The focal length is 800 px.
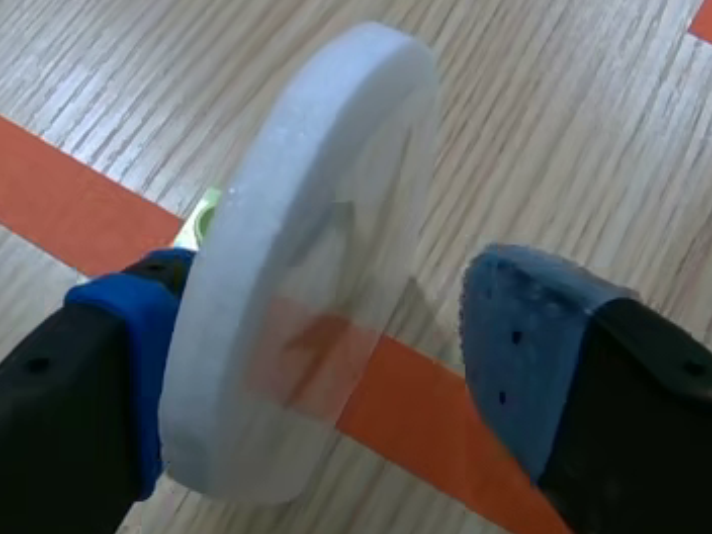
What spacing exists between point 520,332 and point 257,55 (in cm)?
9.3

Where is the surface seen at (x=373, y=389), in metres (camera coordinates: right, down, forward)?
(0.003, 0.024, 0.157)

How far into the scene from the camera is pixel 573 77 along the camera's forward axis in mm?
183

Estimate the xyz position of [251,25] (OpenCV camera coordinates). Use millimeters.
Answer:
(-25, -57, 185)

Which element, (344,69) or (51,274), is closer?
(344,69)

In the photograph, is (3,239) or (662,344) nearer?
(662,344)

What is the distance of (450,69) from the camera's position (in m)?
0.183

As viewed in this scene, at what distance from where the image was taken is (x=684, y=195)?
17.4 cm

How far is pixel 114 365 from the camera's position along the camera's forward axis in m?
0.106

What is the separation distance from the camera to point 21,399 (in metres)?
0.088

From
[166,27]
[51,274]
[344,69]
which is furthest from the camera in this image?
[166,27]

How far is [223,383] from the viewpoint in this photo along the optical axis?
87mm

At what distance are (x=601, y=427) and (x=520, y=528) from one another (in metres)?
0.046

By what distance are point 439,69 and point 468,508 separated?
0.095 m

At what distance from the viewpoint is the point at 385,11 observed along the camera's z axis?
0.615ft

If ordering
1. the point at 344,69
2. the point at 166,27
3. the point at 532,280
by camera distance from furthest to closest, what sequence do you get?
the point at 166,27, the point at 532,280, the point at 344,69

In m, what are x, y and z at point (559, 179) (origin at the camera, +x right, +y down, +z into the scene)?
(0.043, -0.019, 0.174)

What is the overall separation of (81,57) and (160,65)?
0.063 feet

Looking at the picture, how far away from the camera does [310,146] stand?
8.4 centimetres

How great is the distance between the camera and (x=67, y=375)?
95 mm

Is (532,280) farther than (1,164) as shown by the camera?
No

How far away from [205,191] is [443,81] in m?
0.059

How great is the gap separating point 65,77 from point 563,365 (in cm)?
12.8
